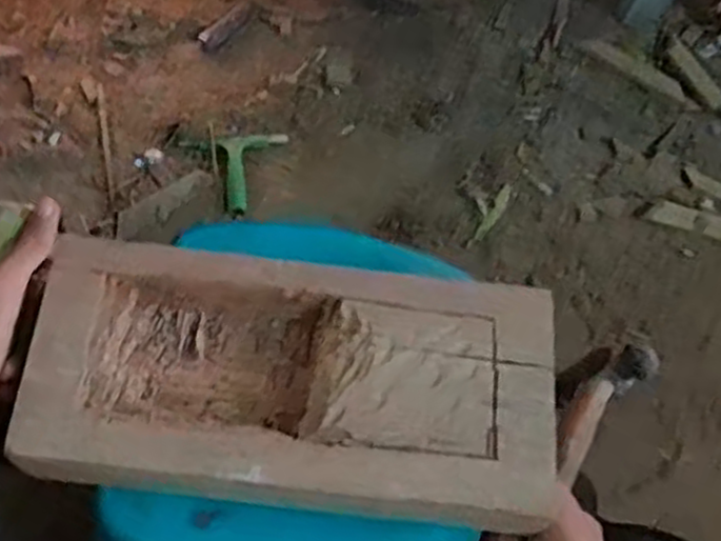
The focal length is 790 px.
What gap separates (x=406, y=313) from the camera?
1.520 ft

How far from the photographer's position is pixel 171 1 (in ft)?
4.029

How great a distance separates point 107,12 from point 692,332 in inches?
37.60

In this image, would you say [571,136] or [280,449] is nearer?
[280,449]

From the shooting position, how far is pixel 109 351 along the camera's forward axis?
0.447 meters

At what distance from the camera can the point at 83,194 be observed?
1.060 metres

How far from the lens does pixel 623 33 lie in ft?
4.351

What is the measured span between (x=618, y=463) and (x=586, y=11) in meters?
0.734

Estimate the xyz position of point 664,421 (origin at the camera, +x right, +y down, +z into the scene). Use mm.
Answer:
(372, 187, 1008)

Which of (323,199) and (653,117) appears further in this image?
(653,117)

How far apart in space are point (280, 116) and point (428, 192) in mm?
244

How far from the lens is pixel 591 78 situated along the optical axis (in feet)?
4.167

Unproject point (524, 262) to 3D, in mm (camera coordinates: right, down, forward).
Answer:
(222, -10, 1108)

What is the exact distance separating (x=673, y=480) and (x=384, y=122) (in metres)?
0.617

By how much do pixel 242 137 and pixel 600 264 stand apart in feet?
1.736

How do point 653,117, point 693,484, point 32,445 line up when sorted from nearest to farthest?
point 32,445
point 693,484
point 653,117

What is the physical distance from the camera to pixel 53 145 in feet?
3.592

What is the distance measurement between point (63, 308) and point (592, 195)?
89.0 cm

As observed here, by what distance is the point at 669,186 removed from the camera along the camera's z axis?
46.43 inches

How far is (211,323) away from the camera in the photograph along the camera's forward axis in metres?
0.473

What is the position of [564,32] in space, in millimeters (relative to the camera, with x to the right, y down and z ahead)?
(322, -379, 1306)

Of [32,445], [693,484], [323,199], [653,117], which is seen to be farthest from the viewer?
[653,117]
